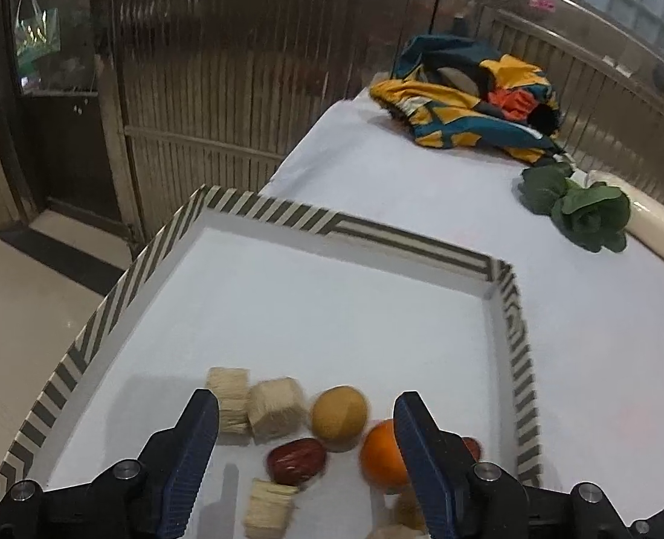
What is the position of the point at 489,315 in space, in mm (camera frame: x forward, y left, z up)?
(246, -112, -30)

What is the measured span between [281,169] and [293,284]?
198mm

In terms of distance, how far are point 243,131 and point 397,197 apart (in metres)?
0.585

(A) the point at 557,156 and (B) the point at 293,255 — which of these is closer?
(B) the point at 293,255

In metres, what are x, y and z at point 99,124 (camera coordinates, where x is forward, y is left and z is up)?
(1.015, 0.765, 0.517)

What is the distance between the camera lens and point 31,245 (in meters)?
1.286

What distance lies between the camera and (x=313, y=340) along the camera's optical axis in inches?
8.24

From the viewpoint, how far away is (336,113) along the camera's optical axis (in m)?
0.499

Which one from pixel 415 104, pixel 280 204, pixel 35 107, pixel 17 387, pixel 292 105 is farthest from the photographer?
pixel 35 107

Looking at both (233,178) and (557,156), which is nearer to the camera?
(557,156)

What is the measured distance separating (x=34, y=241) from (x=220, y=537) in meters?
1.778

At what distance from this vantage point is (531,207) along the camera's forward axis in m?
0.385

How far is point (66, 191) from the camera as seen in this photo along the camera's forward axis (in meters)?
1.333

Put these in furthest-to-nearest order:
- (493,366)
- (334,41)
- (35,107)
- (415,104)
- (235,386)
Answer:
(35,107), (334,41), (415,104), (493,366), (235,386)

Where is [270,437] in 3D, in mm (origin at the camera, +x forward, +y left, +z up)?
(158, 28, -77)

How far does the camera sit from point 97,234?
1384mm

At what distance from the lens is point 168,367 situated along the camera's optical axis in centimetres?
17.9

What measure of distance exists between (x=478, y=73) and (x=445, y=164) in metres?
0.210

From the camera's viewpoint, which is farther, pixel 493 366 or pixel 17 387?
pixel 17 387

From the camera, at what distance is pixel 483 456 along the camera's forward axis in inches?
6.67

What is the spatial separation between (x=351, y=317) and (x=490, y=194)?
0.262m

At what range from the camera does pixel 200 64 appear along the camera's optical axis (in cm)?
71.2

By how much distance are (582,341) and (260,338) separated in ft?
0.816
